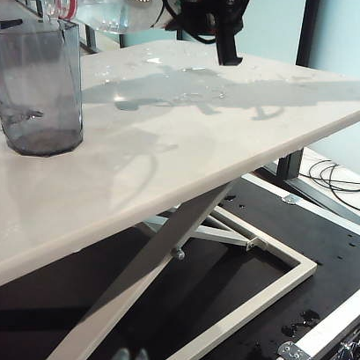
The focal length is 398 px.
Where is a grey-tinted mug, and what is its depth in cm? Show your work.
Location: (35, 87)
Edges: (24, 22), (33, 155)
Apparent size = sqrt((33 - 24)^2 + (155 - 22)^2) = 133 px
True size: about 11.3 cm
Distance from the camera = focal length * true size / apparent size = 398 * 11.3 / 133 = 33.8 cm
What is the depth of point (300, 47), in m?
1.496
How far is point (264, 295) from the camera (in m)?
0.623
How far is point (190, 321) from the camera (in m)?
0.589
